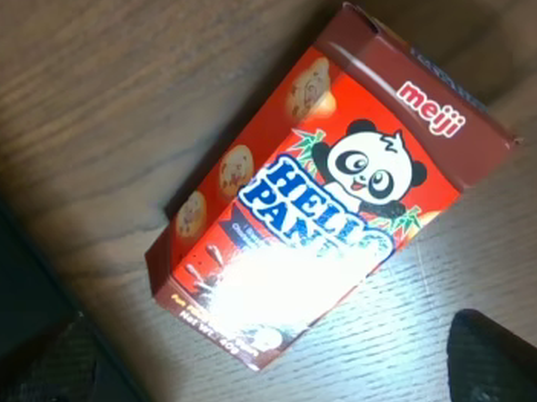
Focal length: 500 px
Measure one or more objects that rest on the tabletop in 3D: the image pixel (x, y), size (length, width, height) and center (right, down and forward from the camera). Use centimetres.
1. red snack box: [364, 141], [13.8, 7.0, 4.1], [1.4, -0.3, 20.1] cm

